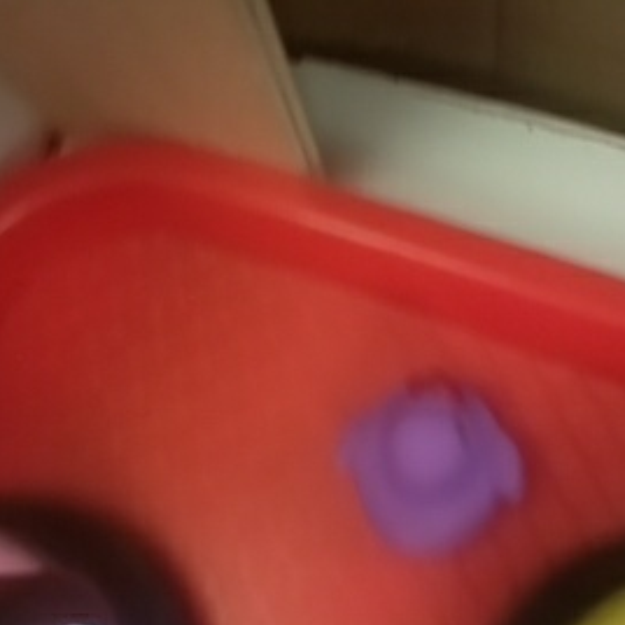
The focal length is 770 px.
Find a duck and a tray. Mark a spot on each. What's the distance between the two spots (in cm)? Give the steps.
Duck: pixel (432, 462), depth ≈ 13.8 cm
Tray: pixel (183, 381), depth ≈ 16.7 cm
Gap across the image ≈ 5.5 cm
Depth gap = 16.7 − 13.8 = 2.9 cm
Straight-line distance = √(gap across the image² + depth gap²) = √(5.5² + 2.9²) = 6.2 cm
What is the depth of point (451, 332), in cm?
16.7
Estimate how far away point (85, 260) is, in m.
0.175
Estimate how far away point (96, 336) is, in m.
0.170
